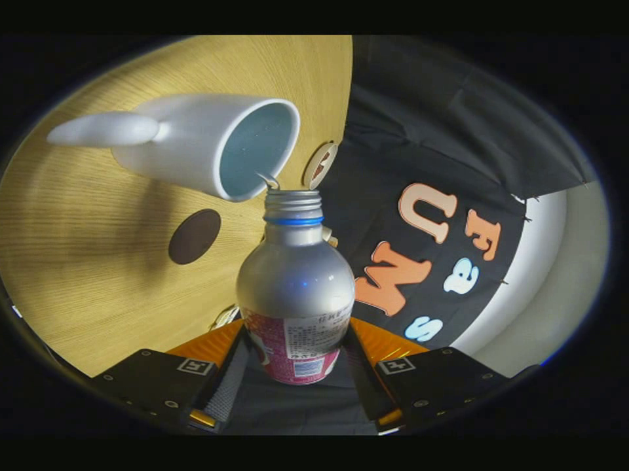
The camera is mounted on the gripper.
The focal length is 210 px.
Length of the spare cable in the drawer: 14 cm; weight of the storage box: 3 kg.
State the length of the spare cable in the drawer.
The spare cable in the drawer is 14 cm long.
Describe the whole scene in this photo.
A gripper holds an open silver bottle with a pink and white label beside a pale mug on a wood-grain tabletop. A dark round patch is also on the wooden surface. To the right, orange and light blue letters are set against black fabric.
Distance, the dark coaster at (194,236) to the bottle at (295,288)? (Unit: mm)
~255 millimeters
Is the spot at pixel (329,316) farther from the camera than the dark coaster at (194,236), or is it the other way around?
The dark coaster at (194,236)
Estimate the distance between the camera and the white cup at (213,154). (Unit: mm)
~74 millimeters
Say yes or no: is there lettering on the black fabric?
Yes, there are colored letters on the black fabric.
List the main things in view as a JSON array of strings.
["mug", "bottle", "wood-grain tabletop", "dark round patch", "black fabric", "decorative letters", "gripper fingers"]
